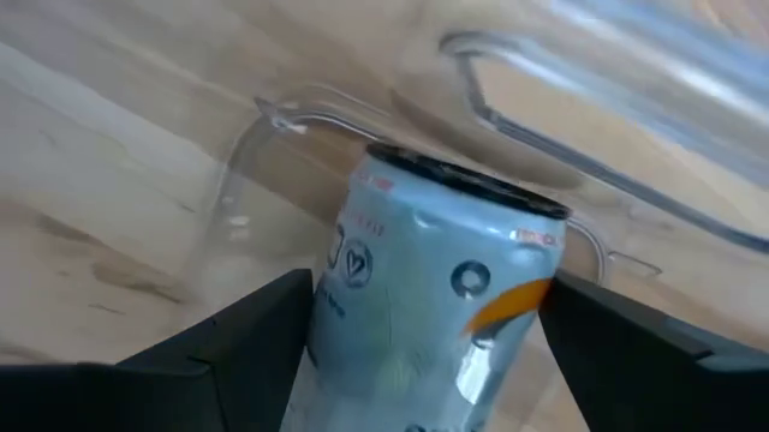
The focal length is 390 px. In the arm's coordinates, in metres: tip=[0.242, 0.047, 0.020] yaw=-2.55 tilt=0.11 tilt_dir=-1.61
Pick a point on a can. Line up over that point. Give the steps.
Can: at (447, 251)
Spot straight below the gripper: (430, 283)
Gap right in the image: about -0.001 m
Gap up in the image: about 0.019 m
Image right, in the arm's axes = (cos(yaw), sin(yaw)) = (cos(-2.55), sin(-2.55)) = (-0.830, -0.558)
Image up, in the arm's axes = (-sin(yaw), cos(yaw)) = (0.558, -0.830)
Move = gap right * image right + gap up * image up = -0.001 * (-0.830, -0.558) + 0.019 * (0.558, -0.830) = (0.011, -0.015) m
New position = tip + move = (0.242, 0.047) + (0.011, -0.015) = (0.253, 0.032) m
Length of the move = sqrt(0.011^2 + (-0.015)^2) = 0.019 m
Lined up before moving (within 0.02 m)? 0.019 < 0.02, so yes
